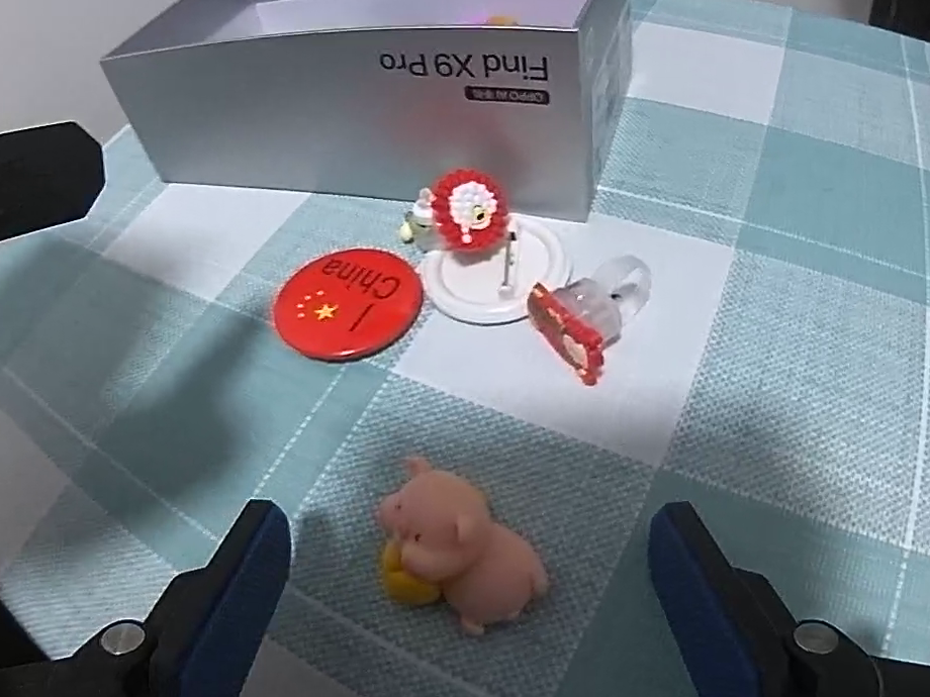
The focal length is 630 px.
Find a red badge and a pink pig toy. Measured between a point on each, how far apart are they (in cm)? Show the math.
Red badge: at (352, 303), depth ≈ 16.8 cm
Pink pig toy: at (486, 572), depth ≈ 11.0 cm
Gap in the image plane ≈ 6.4 cm
Depth gap = 16.8 - 11.0 = 5.8 cm
Distance = sqrt(gap in the image plane^2 + depth gap^2) = sqrt(6.4^2 + 5.8^2) = 8.6 cm
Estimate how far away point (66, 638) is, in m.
0.122
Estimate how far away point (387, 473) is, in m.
0.142
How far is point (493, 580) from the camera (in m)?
0.110
